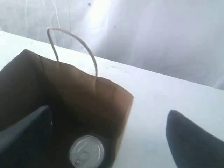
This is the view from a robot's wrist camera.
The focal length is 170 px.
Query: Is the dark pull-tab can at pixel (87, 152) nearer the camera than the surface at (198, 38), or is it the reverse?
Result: the dark pull-tab can at pixel (87, 152)
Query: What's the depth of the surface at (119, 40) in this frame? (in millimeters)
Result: 699 mm
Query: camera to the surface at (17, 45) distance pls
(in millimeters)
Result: 706 mm
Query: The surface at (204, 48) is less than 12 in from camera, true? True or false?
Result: false
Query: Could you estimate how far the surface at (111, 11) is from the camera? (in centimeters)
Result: 60.4 cm
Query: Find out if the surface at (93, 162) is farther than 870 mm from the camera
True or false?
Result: false
